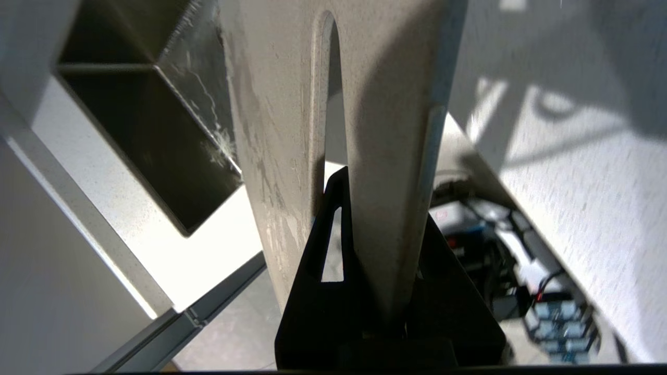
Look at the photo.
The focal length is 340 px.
farther object (the point at [269, 329] | the point at [505, 105]): The point at [269, 329].
lens-to-point at [61, 160] distance: 74.3cm.
line length the point at [505, 105] to the point at [541, 339]: 93.1cm.
farther item, the point at [140, 195] vs the point at [507, 129]: The point at [140, 195].
the point at [595, 222] camera depth: 33.9cm.
the point at [61, 160] → the point at [140, 195] length: 25.7cm.
the point at [541, 339] z-depth: 97.6cm.
